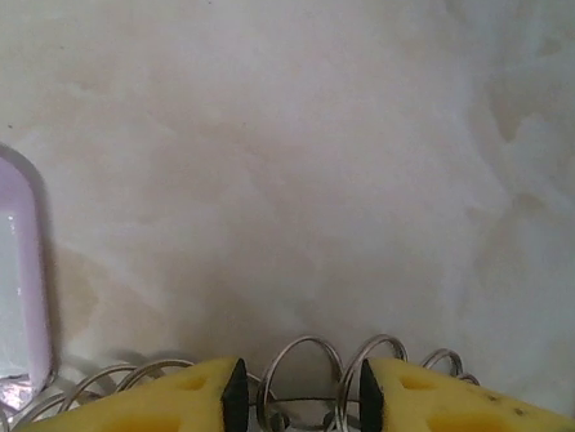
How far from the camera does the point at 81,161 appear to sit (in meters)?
0.092

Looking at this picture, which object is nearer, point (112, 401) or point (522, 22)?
point (112, 401)

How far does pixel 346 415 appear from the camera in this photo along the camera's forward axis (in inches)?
4.36

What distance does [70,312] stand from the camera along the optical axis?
96mm

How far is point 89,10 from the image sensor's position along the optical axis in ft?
0.291

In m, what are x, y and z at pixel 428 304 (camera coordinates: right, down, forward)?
(0.031, 0.019, 0.111)

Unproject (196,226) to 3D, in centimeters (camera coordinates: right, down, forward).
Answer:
(-1.7, 0.2, 9.8)

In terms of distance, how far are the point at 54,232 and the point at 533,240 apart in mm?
101

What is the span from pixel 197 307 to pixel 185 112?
38mm

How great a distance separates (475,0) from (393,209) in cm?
4.7

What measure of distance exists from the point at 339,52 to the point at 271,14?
0.050 ft

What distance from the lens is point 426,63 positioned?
10.3 centimetres

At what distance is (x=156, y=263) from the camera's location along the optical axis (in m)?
0.098

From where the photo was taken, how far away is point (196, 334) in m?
0.102

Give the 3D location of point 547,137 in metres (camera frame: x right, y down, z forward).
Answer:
(0.058, -0.018, 0.111)

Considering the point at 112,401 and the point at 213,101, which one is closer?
the point at 112,401

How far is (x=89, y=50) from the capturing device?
0.294ft

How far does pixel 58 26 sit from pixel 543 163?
103 millimetres

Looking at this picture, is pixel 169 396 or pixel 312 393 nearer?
pixel 169 396

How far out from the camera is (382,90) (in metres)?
0.102
